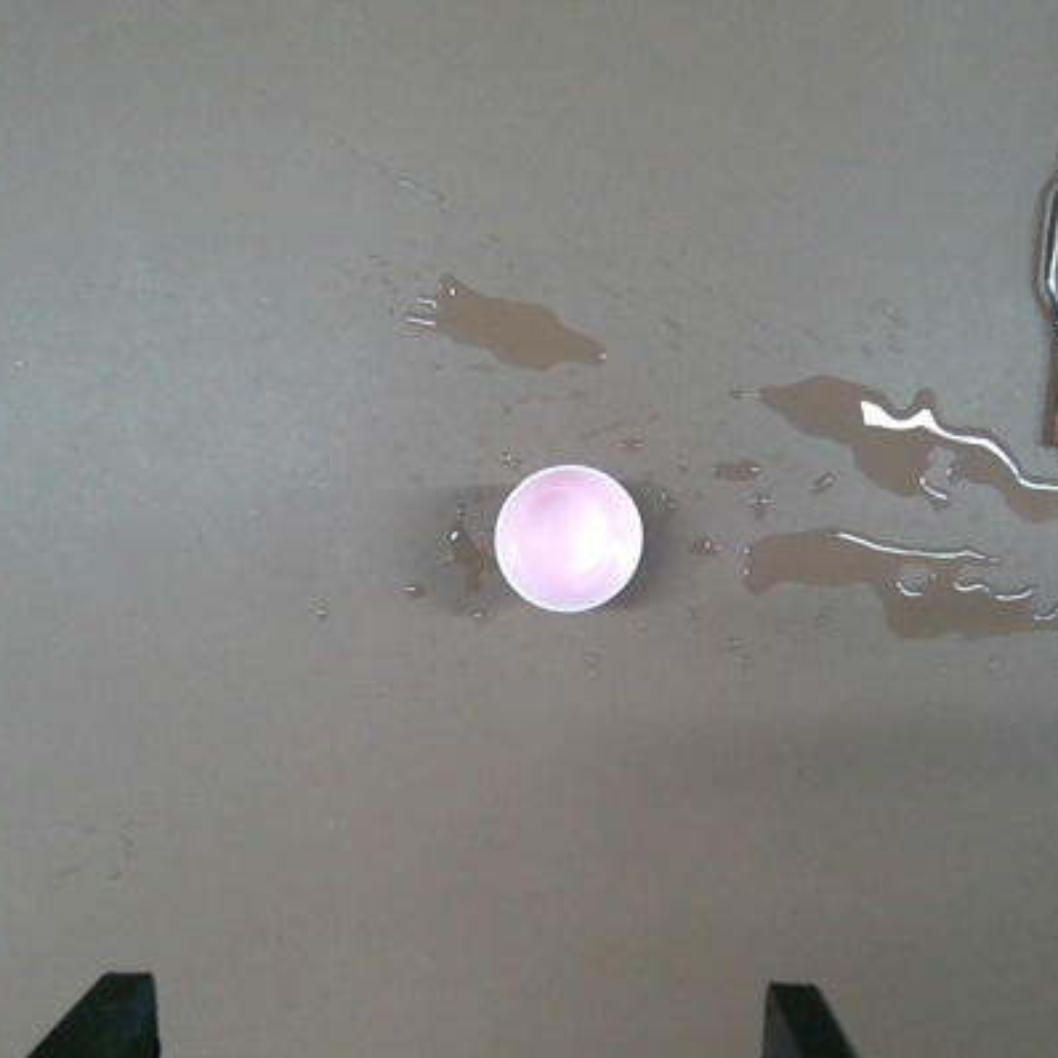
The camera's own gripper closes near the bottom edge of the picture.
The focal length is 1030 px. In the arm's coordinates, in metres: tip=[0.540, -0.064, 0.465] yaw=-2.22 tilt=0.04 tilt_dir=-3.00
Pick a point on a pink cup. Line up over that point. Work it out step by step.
Pink cup: pixel (570, 532)
Spot straight below the gripper: (493, 664)
Offset right in the picture ≈ 0.044 m
Offset up in the picture ≈ 0.079 m
Picture right, in the arm's axes = (cos(yaw), sin(yaw)) = (cos(-2.22), sin(-2.22)) = (-0.605, -0.797)
Picture up, in the arm's axes = (-sin(yaw), cos(yaw)) = (0.797, -0.605)
Move = offset right × picture right + offset up × picture up = 0.044 × (-0.605, -0.797) + 0.079 × (0.797, -0.605) = (0.036, -0.083) m
Target = tip + move = (0.540, -0.064) + (0.036, -0.083) = (0.576, -0.147) m
Distance to move = √(0.036² + (-0.083)²) = 0.090 m
Lined up to begin with (within 0.02 m)? 0.090 ≥ 0.02, so no
